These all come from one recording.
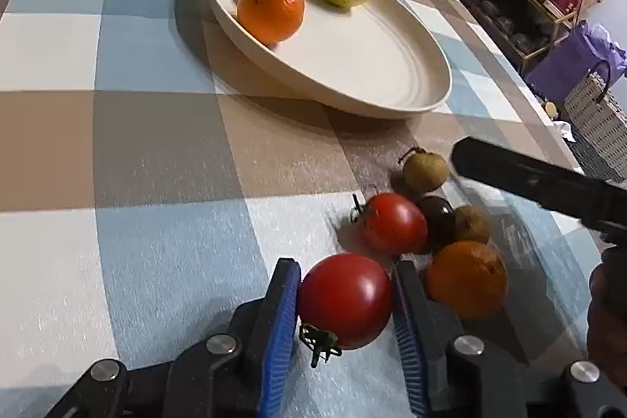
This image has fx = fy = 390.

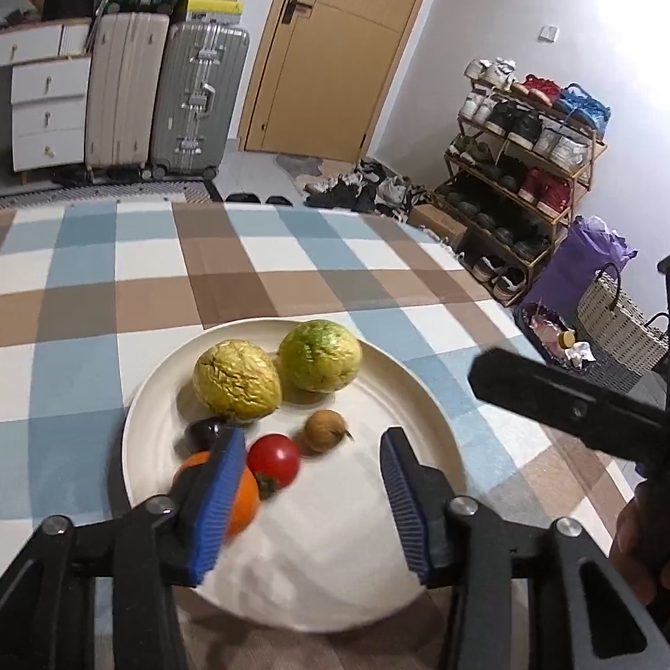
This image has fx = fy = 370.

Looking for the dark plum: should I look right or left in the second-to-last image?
right

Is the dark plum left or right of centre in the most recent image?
left

